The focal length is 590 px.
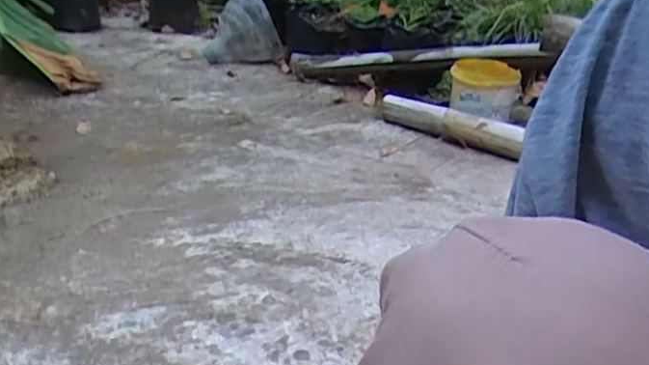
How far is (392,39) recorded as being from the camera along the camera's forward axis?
65.71 inches

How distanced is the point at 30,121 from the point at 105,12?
697 mm

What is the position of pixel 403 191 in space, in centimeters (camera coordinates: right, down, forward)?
(15.9, 1.8, 119.6)

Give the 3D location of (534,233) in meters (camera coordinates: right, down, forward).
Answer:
(0.068, 0.016, 0.193)

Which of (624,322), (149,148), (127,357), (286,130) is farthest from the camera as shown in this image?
(286,130)

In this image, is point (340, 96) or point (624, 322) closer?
point (624, 322)

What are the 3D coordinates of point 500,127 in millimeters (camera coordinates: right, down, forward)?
(409, -127, 1388)

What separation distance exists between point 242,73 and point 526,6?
0.864 m

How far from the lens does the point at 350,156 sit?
1337 millimetres

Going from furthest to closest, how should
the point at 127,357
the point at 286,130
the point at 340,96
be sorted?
the point at 340,96, the point at 286,130, the point at 127,357

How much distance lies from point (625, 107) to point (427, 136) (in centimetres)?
119.6

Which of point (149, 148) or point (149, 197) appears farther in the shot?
point (149, 148)

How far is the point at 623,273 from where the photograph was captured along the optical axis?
16.8 cm

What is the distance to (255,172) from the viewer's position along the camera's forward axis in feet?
3.995

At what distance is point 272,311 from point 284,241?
179mm

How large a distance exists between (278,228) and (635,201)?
80.2cm

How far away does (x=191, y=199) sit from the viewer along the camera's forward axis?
3.620ft

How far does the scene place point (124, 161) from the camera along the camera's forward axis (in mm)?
1221

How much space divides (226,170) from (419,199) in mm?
394

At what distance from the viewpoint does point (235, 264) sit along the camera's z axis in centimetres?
92.5

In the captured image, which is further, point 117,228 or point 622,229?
point 117,228

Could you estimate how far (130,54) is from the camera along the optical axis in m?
1.737

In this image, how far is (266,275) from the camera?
0.899 metres
